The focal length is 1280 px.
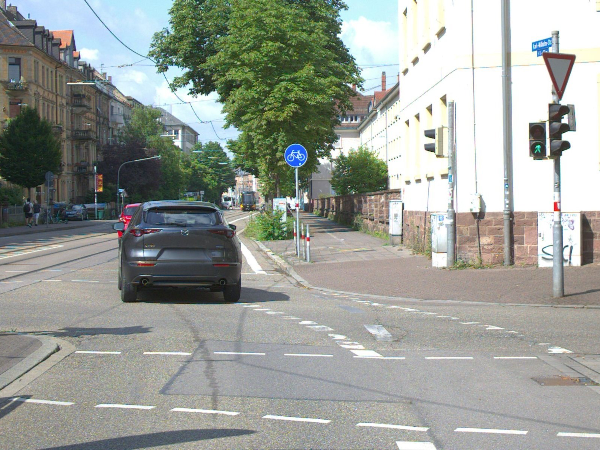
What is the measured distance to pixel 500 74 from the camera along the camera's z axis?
2476cm

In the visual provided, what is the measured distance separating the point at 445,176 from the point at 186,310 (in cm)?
1229

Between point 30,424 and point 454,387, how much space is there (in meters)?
3.86

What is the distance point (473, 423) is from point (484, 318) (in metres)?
7.84

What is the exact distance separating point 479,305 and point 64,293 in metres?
6.64

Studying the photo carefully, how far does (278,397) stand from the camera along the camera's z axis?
404 inches

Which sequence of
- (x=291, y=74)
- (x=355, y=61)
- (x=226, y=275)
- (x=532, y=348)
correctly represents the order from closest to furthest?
(x=532, y=348)
(x=226, y=275)
(x=291, y=74)
(x=355, y=61)

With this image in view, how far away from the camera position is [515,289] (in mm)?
21754

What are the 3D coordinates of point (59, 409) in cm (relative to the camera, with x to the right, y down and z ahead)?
(-181, 138, 967)

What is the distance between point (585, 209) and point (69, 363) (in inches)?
568

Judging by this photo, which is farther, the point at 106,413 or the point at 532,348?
the point at 532,348

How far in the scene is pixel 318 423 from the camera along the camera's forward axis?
9.10 metres

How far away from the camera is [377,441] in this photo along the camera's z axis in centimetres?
849

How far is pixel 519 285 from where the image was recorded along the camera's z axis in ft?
72.6

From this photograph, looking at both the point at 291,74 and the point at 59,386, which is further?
the point at 291,74

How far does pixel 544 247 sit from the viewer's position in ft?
80.4

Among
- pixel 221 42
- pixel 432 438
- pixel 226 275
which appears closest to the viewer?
pixel 432 438

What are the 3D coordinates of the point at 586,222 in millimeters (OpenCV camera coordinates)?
(5336, -47, 23901)

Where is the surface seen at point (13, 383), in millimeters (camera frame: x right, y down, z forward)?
(-2384, 1308, 10721)

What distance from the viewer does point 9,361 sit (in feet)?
38.8

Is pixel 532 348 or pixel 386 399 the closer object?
pixel 386 399

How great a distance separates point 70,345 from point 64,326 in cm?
186

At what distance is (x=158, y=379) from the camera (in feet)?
36.8
